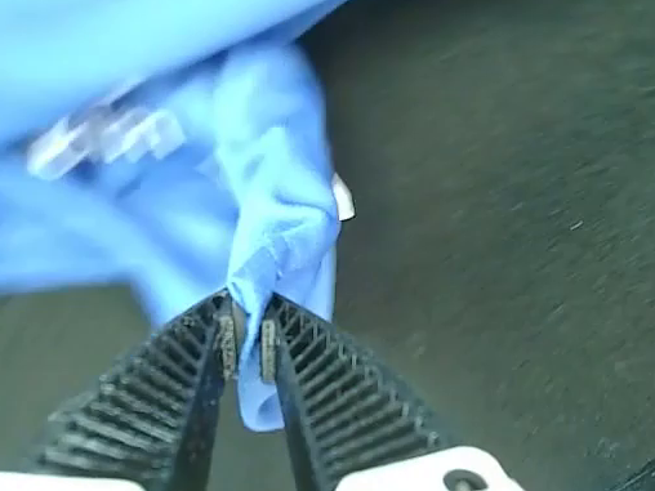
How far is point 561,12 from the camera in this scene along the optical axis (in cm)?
20.0

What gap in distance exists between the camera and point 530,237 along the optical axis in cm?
21.0

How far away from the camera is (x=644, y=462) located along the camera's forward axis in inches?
8.86

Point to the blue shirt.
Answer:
(98, 38)

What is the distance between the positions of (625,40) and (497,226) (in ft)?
0.249

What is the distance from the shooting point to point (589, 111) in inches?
7.97

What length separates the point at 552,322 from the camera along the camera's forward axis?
21.6 cm

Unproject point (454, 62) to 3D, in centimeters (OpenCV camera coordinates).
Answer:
(4.5, -6.4, 20.4)

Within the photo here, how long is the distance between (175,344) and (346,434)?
38 millimetres

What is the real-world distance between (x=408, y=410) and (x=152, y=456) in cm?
4.1

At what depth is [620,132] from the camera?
0.665 ft

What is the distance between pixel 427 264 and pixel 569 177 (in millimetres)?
58

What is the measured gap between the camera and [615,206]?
0.676 feet

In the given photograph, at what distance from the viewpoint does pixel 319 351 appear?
115 mm

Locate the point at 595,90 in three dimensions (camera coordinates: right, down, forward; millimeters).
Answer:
(92, -53, 202)
